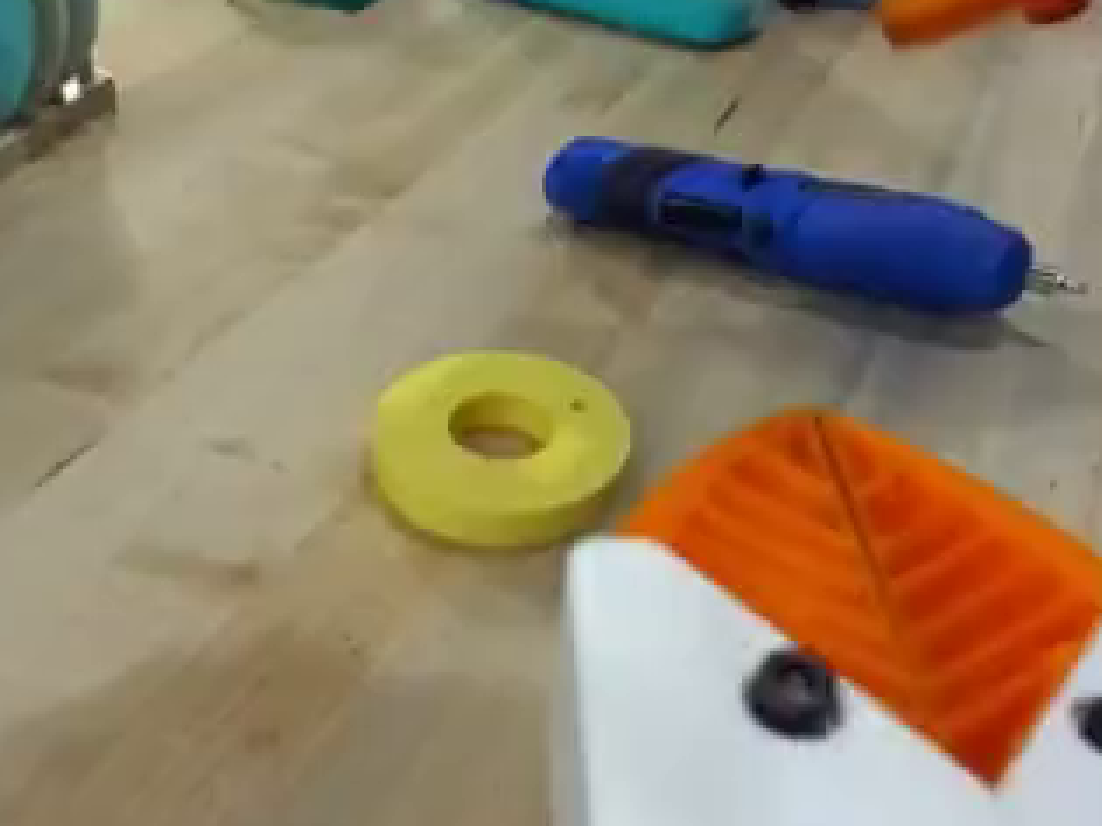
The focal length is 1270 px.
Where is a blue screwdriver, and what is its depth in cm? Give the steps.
Pixel: (904, 250)
Endpoints: (549, 164), (1083, 292)
Apparent span = sqrt((1083 - 549)^2 + (292 - 164)^2) = 549 px
Physical span ≈ 23.9 cm
Distance = focal length * physical span / apparent span = 1270 * 23.9 / 549 = 55.3 cm
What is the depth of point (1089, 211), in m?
0.61
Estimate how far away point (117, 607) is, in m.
0.38
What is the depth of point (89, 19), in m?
0.60
